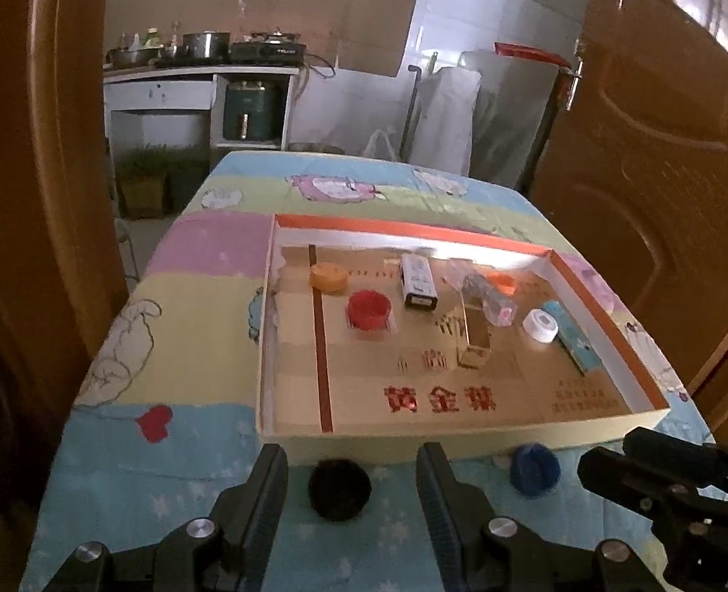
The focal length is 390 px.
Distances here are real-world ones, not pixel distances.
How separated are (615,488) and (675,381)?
31.1 cm

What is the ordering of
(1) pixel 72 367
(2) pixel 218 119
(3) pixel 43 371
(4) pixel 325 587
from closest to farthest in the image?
(4) pixel 325 587 → (3) pixel 43 371 → (1) pixel 72 367 → (2) pixel 218 119

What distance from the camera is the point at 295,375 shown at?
8.98 inches

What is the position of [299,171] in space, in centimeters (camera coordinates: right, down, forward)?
(-9.2, -18.5, 54.8)

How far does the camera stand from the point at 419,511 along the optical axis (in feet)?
0.570

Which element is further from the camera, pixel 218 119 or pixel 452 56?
pixel 452 56

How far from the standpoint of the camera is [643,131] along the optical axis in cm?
65.4

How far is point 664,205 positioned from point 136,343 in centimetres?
87.7

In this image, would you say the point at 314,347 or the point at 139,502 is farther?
the point at 314,347

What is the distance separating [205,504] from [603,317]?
0.351 metres

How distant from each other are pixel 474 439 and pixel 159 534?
0.164 metres

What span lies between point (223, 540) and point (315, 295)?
227mm

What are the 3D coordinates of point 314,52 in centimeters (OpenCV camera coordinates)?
(-24.7, -130.1, 175.5)

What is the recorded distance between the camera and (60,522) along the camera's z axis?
121 millimetres

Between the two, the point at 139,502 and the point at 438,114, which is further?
the point at 438,114

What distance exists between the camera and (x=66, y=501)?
0.131 metres

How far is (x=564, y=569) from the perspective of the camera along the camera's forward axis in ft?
0.192

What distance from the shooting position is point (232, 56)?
1316 mm

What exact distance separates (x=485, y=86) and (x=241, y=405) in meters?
1.996

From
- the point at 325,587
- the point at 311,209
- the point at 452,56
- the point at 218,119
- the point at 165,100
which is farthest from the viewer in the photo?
the point at 452,56

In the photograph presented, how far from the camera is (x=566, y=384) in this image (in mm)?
269

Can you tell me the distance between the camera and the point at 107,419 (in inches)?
6.94

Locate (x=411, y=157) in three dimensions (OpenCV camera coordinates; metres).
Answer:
(0.200, -0.598, 1.584)
